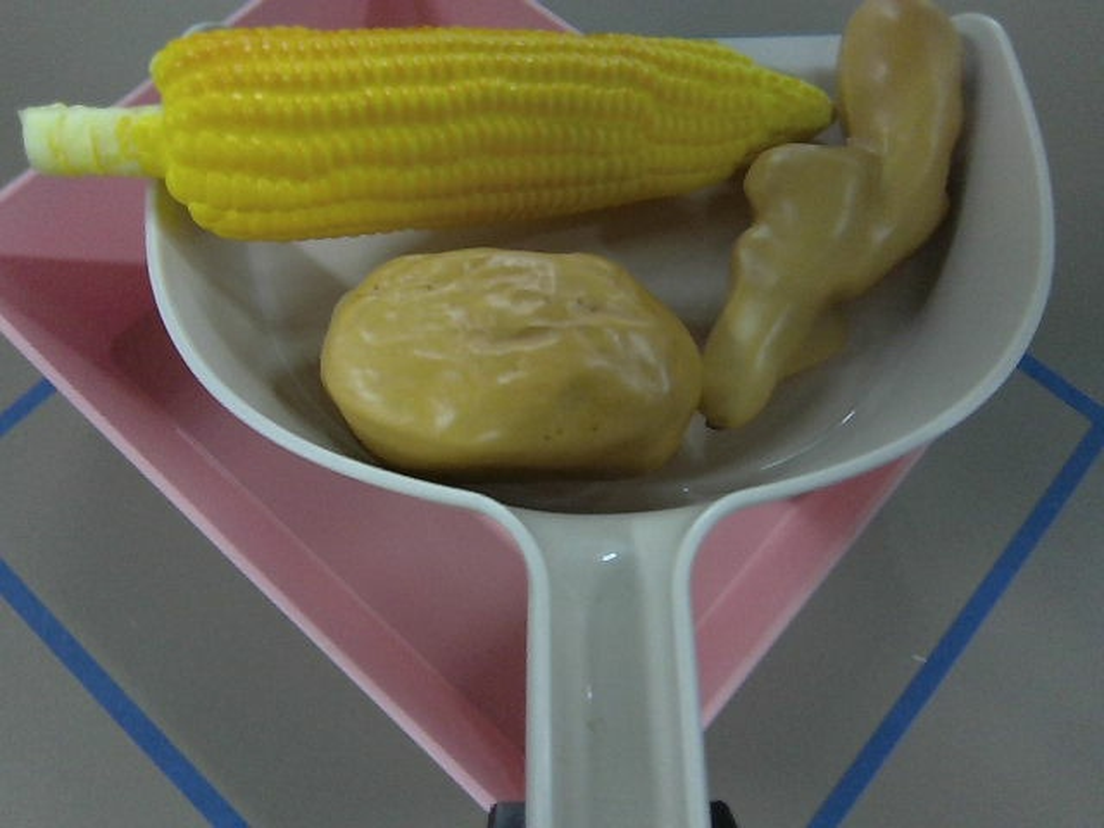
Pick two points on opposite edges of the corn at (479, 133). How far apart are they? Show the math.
True size ≈ 19.3 cm
Edges: (25, 133), (815, 133)
Size in the image = 815 - 25 = 790 px
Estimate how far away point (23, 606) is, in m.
0.354
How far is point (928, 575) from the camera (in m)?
0.364
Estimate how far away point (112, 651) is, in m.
0.349
